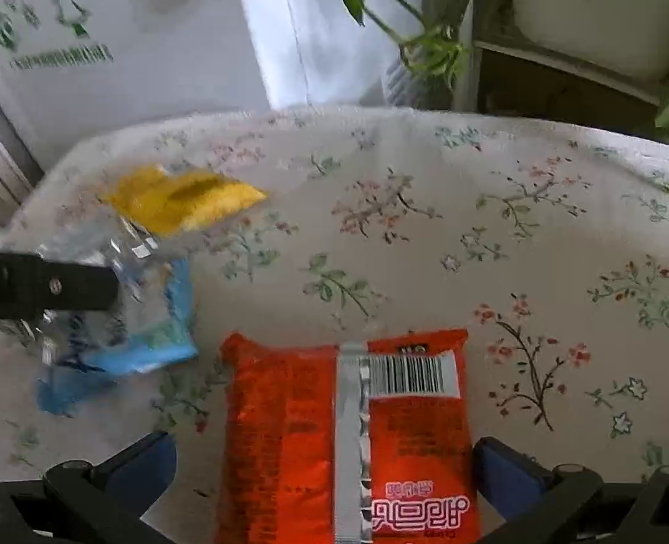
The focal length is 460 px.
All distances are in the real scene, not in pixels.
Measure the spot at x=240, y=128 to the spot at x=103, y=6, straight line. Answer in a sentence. I get 15.5 cm.
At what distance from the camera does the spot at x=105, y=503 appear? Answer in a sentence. It's roughly 6.7 cm from the lens.
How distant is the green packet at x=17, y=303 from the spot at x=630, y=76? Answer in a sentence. I'd need a view that shows the green packet, and this one doesn't.
